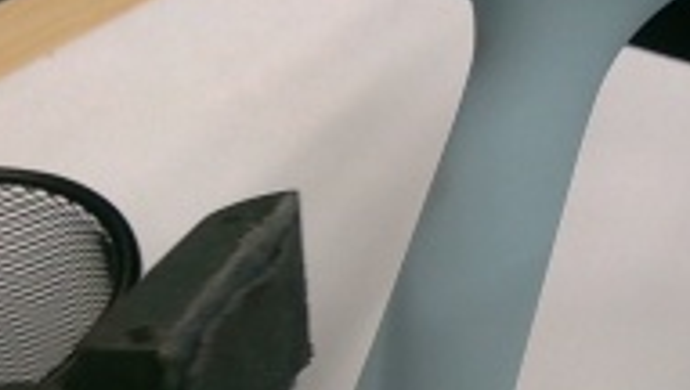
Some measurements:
The depth of the brush handle at pixel <467, 301> is 11.9 cm.
Of point <597, 279> and point <251, 37>, the more remote from the camera is point <251, 37>.
The vector from the brush handle at pixel <467, 301> to point <142, 167> has a length of 29.2 cm.
From the viewpoint of this photo, point <34, 265> is 23.6 cm away.
In terms of distance to the camera, between point <142, 167> and point <431, 269> the larger belongs to point <142, 167>.
From the lens, point <160, 287> is about 7.9 cm away.
Relative to the camera, point <431, 9> sits at a depth of 51.1 cm.
A straight line from point <597, 279> to point <251, 37> would be 25.4 cm long.
